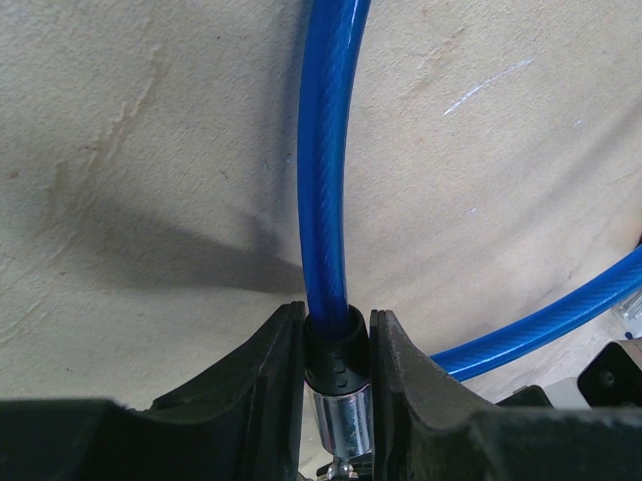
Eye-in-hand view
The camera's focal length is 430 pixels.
(1) depth from camera for the lock barrel at (338, 421)
(a) 15 cm
(b) 7 cm
(c) 10 cm
(d) 21 cm
Solution: (a)
(2) depth from camera for the point at (130, 127)
(a) 14 cm
(b) 10 cm
(c) 21 cm
Solution: (b)
(3) depth from camera for the point at (333, 370)
(a) 6 cm
(b) 13 cm
(c) 9 cm
Solution: (b)
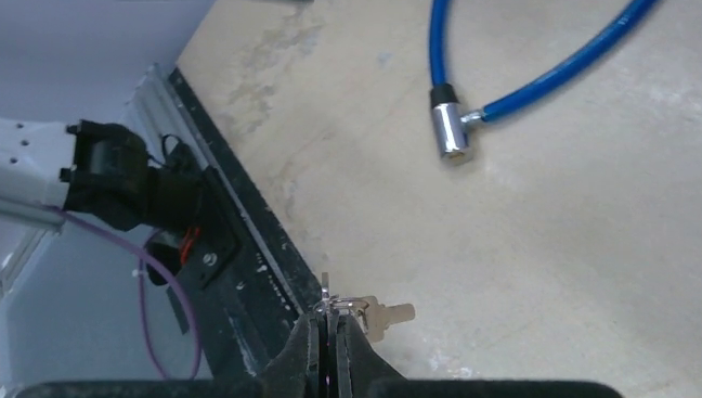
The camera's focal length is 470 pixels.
(4) depth from camera for the beige table at (626, 255)
(a) 28 cm
(b) 14 cm
(c) 7 cm
Solution: (a)
(5) depth from camera for the point at (269, 140)
(a) 14 cm
(b) 7 cm
(c) 50 cm
(d) 26 cm
Solution: (c)
(6) depth from camera for the point at (250, 110)
(a) 32 cm
(b) 54 cm
(c) 19 cm
Solution: (b)
